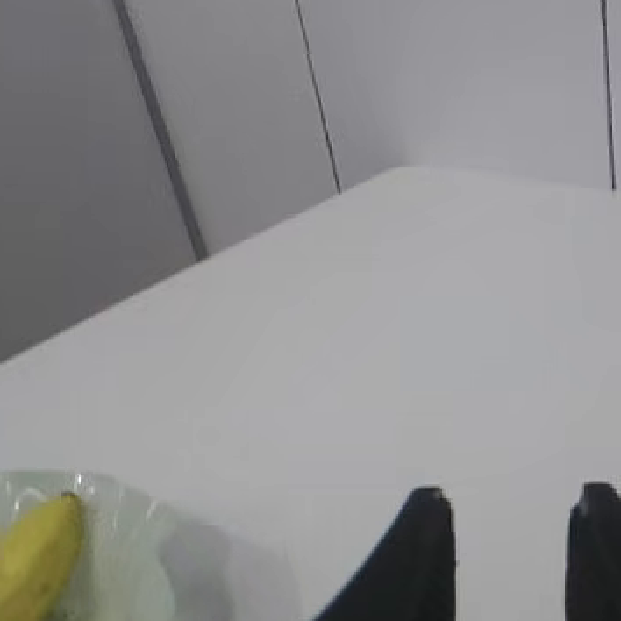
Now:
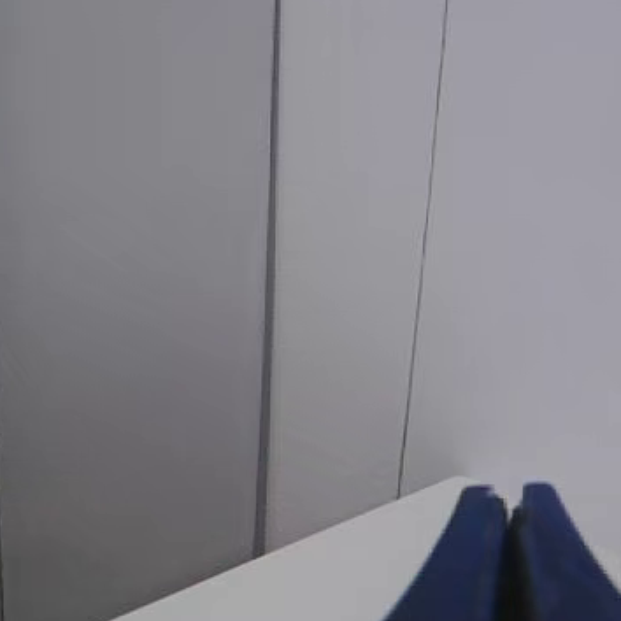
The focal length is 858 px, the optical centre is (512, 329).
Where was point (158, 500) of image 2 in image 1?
[86, 304]
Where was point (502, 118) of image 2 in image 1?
out of view
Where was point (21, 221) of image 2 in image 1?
out of view
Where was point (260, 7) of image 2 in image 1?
out of view
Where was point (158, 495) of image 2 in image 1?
[83, 298]
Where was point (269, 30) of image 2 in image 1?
out of view
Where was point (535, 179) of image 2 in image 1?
out of view
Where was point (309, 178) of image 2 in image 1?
out of view
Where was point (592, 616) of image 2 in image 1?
on the gripper
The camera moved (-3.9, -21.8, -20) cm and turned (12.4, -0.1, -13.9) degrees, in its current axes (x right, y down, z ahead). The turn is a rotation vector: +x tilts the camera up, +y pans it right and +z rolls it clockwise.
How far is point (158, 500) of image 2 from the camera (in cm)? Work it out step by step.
Same point in image 1: (86, 304)
Lens distortion: small
With the camera's turn undone = (86, 304) rotated by (-12.4, 0.1, 13.9) degrees = (82, 387)
Parallax in y = 387 - 500 = -113 px
Pixels from centre = 387 - 329 = 58 px
Depth = (focal length · move down - pixels from centre · move ahead) / parallax = (858 · (-21.8) - 58 · (-20)) / (-113) = (-18704.4 - (-1160)) / (-113) = -17544.4 / (-113) = 155.3 cm
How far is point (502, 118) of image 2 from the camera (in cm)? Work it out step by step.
Same point in image 1: out of view, so can't triangulate
Depth by eye ≈ 115.5 cm
